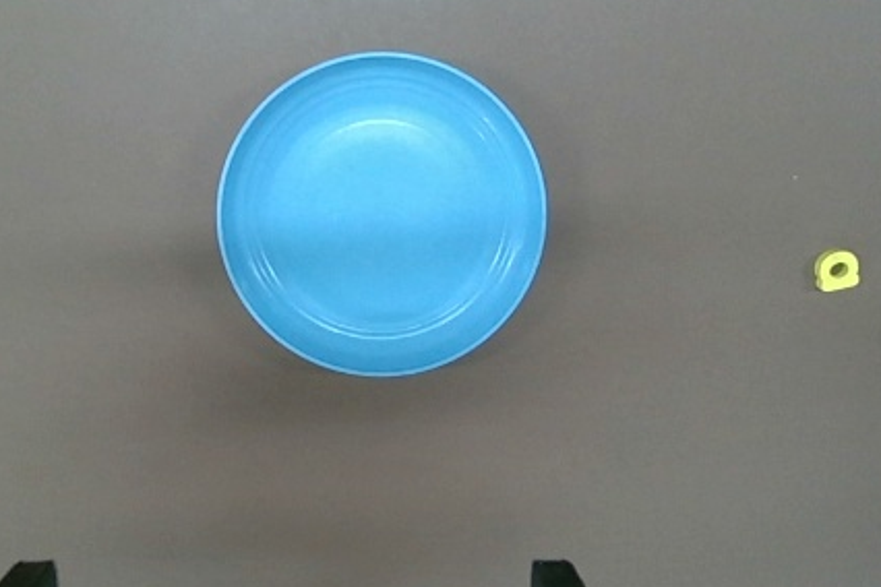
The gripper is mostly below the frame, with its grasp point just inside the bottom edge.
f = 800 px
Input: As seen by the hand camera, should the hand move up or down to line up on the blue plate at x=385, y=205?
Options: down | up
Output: up
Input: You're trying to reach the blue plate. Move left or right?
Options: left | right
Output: right
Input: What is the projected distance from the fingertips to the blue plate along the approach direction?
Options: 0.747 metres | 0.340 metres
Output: 0.340 metres
